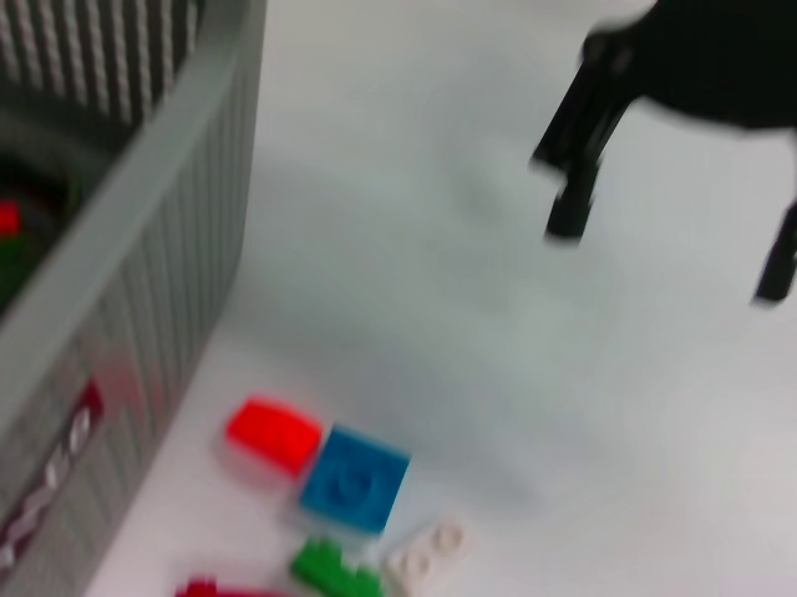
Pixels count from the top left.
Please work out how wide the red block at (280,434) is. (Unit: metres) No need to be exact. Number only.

0.02

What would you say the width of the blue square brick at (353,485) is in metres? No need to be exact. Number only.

0.03

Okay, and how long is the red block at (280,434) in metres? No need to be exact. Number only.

0.03

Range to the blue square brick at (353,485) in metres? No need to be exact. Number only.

0.27

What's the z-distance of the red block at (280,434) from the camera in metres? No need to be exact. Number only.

0.27

